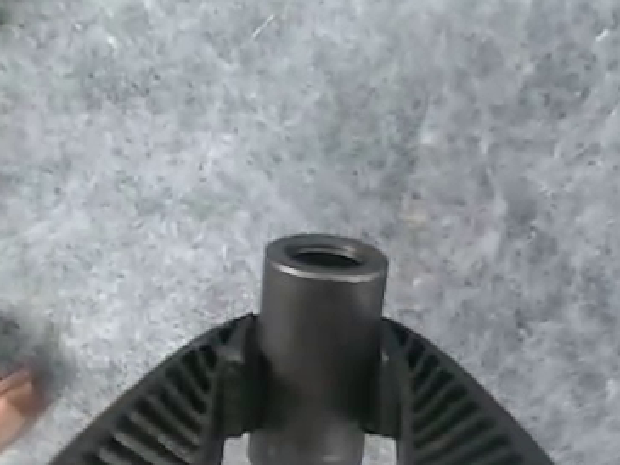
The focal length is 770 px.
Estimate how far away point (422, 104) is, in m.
0.148
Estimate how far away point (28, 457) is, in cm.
15.9
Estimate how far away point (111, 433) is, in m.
0.098
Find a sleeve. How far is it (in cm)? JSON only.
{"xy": [323, 294], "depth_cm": 11.5}
